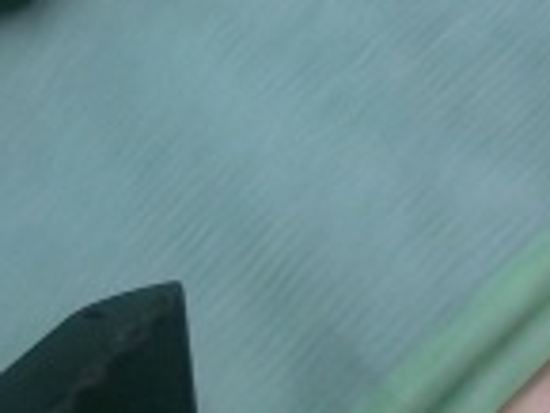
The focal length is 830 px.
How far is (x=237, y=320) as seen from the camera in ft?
0.425

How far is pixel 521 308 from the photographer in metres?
0.121

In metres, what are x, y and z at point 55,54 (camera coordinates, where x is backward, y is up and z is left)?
(-0.162, 0.027, 0.037)

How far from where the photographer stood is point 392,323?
4.88 inches

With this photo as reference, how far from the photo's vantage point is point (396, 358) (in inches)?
4.77

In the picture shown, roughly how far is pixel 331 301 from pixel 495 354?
0.026 meters

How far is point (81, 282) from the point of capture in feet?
0.453

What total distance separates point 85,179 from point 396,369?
6.2 cm

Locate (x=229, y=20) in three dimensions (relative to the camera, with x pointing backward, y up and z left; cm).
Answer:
(-15.9, 3.4, 0.7)

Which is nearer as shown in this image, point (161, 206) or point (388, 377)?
point (388, 377)

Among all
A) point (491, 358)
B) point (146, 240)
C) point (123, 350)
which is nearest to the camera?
point (123, 350)

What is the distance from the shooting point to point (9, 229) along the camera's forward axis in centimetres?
14.6

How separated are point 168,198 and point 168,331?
0.055 m

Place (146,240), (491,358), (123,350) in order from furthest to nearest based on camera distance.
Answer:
(146,240), (491,358), (123,350)

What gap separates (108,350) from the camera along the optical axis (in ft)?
0.263

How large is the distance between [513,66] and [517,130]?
1.4cm

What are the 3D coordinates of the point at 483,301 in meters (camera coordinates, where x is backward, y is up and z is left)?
(-0.123, -0.014, -0.032)

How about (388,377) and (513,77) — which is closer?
(388,377)

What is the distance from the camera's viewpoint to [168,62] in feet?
0.515

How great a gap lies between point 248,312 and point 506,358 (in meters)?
0.040

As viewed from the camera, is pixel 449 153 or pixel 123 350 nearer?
pixel 123 350

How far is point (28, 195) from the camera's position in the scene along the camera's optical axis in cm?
14.8
